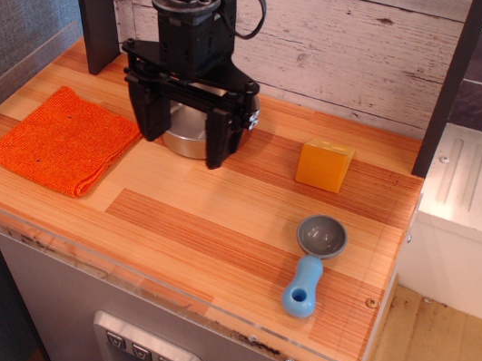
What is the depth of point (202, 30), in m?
0.32
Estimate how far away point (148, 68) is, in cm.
36.4
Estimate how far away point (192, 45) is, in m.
0.32
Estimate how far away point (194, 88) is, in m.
0.36
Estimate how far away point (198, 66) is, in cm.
33.0
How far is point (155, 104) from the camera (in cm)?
38.0
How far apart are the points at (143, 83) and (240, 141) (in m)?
0.07
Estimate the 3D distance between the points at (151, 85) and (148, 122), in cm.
2.8
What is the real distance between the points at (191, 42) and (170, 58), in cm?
2.3
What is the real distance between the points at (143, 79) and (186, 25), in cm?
6.2
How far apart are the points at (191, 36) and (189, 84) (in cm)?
4.8
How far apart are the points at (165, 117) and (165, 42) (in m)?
0.08
